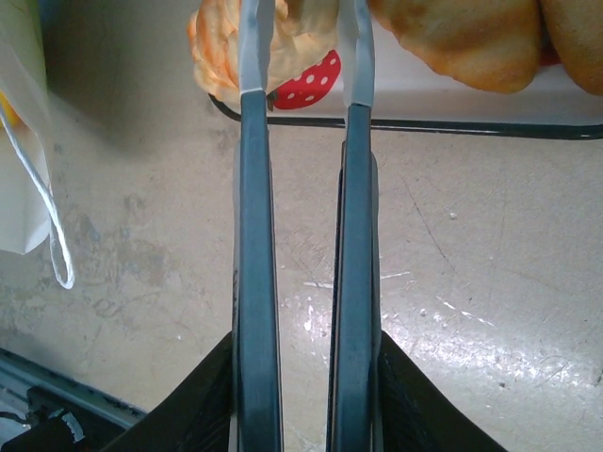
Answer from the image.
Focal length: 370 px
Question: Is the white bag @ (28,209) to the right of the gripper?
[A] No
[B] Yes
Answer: [A]

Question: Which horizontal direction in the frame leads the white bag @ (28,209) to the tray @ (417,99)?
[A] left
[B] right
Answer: [B]

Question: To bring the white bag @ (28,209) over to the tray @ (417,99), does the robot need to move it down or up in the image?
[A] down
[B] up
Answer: [B]

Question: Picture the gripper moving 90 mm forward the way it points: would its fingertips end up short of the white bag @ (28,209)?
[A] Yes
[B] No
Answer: [A]

